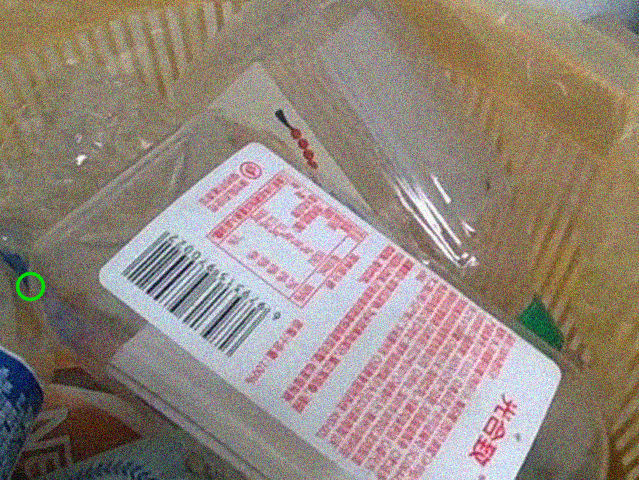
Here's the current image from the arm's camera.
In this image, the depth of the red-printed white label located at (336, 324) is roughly 144 millimetres.
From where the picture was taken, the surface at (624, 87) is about 169 millimetres away.
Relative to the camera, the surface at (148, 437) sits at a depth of 176 millimetres.
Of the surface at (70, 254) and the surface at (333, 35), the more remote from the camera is the surface at (333, 35).
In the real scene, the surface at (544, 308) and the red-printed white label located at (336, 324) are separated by 88 millimetres, point to point.
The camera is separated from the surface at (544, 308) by 202 millimetres.
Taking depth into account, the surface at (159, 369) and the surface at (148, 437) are 46 millimetres apart.
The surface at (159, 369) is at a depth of 138 millimetres.
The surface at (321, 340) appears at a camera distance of 141 millimetres.
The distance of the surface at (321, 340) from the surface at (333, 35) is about 90 millimetres.
